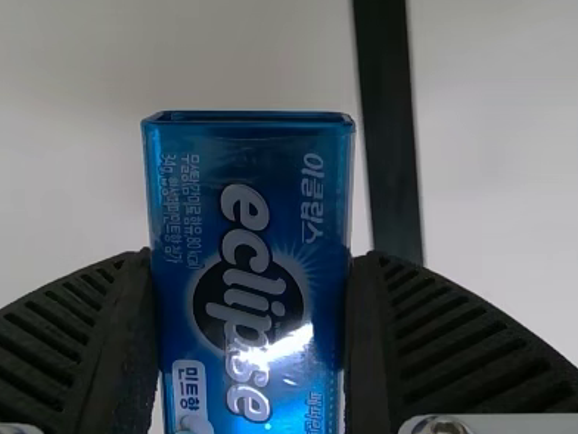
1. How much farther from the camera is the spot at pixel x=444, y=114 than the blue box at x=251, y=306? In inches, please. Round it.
3
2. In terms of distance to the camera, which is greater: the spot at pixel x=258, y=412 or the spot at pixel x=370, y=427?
spot at pixel x=258, y=412
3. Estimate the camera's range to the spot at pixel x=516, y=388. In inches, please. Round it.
3
